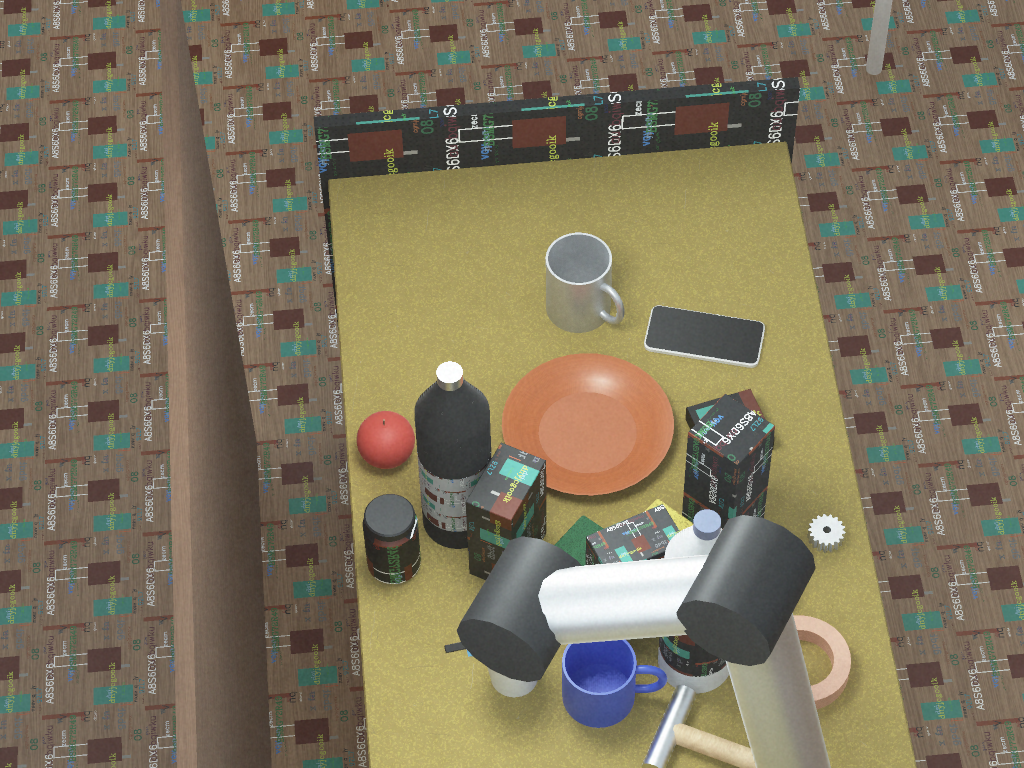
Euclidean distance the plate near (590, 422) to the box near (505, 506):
0.30 m.
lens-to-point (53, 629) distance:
3.82 m.
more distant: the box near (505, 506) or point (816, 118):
Point (816, 118).
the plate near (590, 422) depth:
3.23 m.
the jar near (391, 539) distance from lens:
3.02 m.
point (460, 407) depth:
2.93 m.
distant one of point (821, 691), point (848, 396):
Point (848, 396).
